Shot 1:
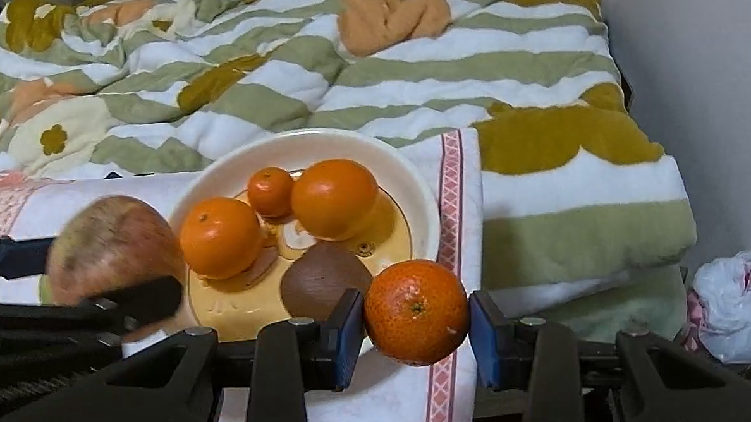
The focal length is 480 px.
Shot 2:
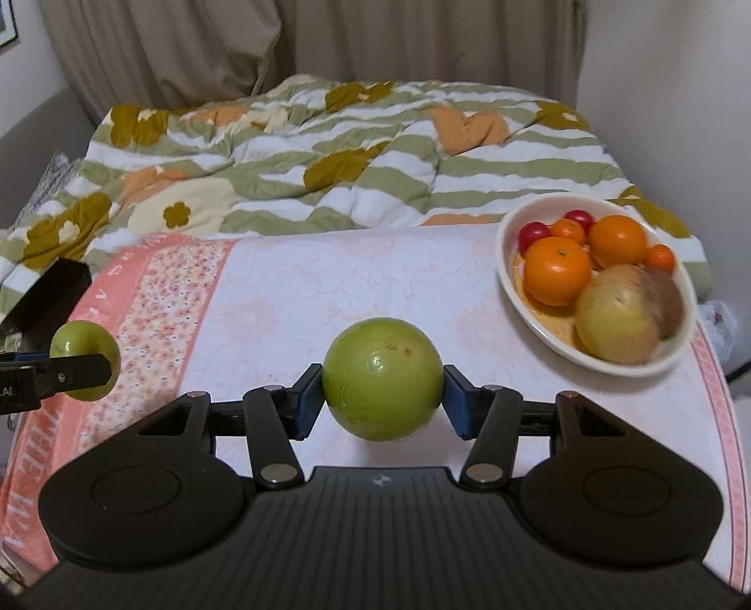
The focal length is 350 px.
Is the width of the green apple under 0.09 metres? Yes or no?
yes
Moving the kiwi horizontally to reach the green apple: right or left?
left
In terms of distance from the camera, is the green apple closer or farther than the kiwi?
closer
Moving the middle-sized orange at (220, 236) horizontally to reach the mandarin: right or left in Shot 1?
right
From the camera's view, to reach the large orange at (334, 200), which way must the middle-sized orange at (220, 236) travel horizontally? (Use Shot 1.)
right
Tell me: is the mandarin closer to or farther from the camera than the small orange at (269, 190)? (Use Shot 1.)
closer
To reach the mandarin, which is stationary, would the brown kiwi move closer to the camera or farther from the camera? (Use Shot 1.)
closer
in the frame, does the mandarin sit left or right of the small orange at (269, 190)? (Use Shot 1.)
right
